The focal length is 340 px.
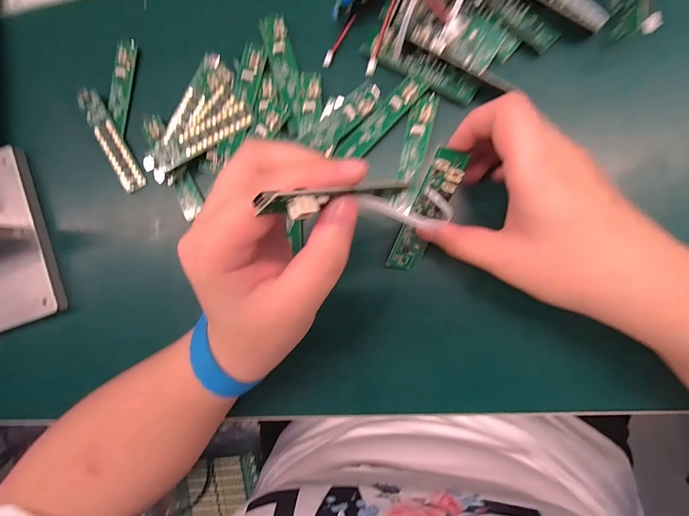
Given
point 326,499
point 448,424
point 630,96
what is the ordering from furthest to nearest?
1. point 448,424
2. point 630,96
3. point 326,499

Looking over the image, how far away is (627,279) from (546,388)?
0.402 ft

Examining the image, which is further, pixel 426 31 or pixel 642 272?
pixel 426 31

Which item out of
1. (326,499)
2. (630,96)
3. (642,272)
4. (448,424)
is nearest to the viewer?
(642,272)

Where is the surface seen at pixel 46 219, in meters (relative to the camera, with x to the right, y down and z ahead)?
(-0.245, -0.032, 0.282)

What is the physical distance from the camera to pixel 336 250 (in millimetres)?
136

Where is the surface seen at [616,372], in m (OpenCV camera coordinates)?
(0.176, 0.074, 0.222)

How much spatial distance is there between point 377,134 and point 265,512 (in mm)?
242

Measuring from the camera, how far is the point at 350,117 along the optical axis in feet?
0.773

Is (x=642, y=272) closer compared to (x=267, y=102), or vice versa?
(x=642, y=272)

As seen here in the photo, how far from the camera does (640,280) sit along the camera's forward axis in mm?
149

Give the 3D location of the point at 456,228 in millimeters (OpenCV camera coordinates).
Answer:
(64, -17, 196)

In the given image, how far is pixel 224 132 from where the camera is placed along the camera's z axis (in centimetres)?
24.2

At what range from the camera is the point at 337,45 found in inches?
9.43

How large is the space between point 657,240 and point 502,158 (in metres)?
0.080

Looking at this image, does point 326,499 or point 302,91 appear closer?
point 326,499

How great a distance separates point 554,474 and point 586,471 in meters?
0.050

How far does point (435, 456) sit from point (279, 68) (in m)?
0.304

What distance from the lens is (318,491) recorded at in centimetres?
20.2

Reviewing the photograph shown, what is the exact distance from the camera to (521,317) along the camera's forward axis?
246 mm

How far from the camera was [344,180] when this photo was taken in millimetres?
128

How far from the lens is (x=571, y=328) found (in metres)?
0.235

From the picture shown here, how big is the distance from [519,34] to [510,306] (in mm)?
181
